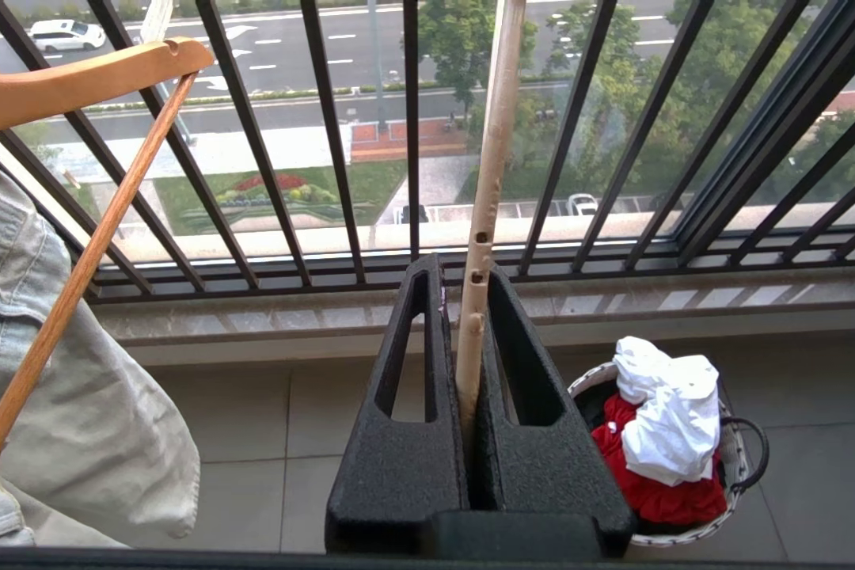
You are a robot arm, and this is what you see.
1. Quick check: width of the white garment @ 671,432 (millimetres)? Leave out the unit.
150
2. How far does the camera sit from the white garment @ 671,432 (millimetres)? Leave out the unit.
965
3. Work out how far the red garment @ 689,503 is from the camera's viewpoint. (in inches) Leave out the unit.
38.9
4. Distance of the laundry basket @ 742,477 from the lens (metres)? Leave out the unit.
1.021
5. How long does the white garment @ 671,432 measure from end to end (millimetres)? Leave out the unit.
273
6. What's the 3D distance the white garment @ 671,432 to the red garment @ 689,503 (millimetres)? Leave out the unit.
154
